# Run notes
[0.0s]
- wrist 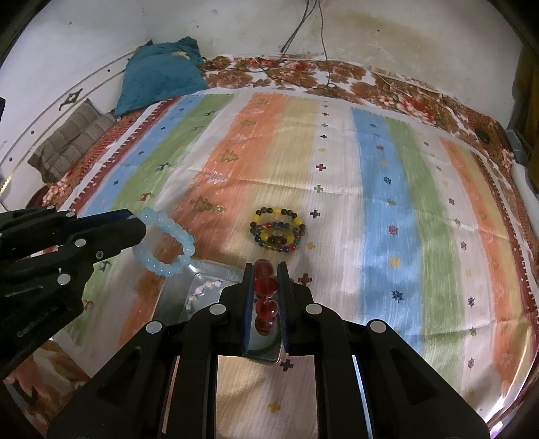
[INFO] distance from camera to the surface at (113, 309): 22.8cm.
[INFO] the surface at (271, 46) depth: 71.4cm.
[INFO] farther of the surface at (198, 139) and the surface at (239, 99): The surface at (239, 99).
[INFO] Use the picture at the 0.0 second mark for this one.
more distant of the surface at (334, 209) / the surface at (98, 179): The surface at (98, 179).
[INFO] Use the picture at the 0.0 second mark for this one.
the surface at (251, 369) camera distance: 20.0cm.
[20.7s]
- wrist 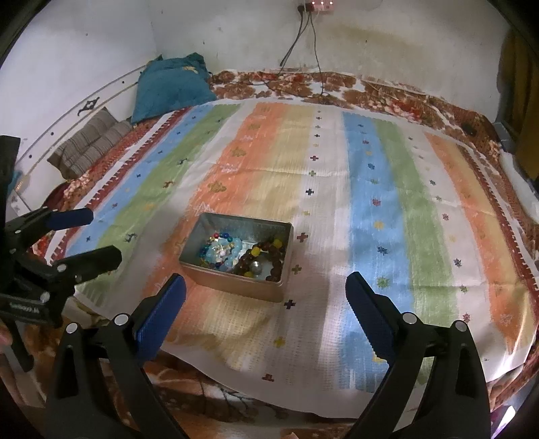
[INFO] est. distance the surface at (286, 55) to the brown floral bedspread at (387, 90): 53.2cm.
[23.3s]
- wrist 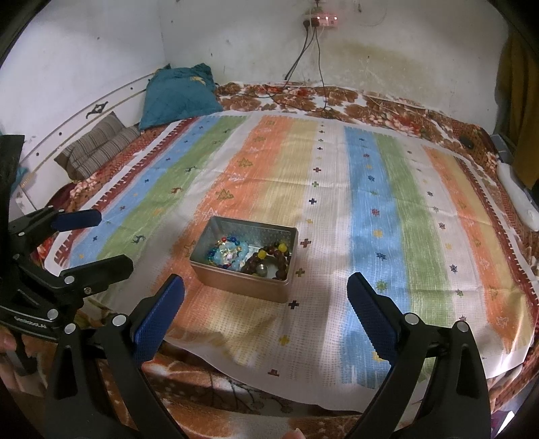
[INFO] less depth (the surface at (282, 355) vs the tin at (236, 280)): The surface at (282, 355).
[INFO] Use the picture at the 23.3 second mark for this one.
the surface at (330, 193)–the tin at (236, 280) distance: 28.6cm.
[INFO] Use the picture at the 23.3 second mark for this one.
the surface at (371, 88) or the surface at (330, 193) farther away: The surface at (371, 88).
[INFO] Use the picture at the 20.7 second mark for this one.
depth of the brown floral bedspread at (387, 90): 70.5cm.
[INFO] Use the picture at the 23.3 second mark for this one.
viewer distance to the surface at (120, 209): 43.4cm.
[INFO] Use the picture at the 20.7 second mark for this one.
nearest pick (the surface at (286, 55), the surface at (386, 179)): The surface at (386, 179).
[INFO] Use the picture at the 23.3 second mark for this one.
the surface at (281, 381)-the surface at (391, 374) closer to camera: The surface at (391, 374).
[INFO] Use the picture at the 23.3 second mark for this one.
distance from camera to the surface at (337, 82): 85.5cm.
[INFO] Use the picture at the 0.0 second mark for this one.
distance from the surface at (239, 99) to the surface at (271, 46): 46.3cm.
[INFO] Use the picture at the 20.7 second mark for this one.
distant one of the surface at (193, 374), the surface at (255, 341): The surface at (255, 341).
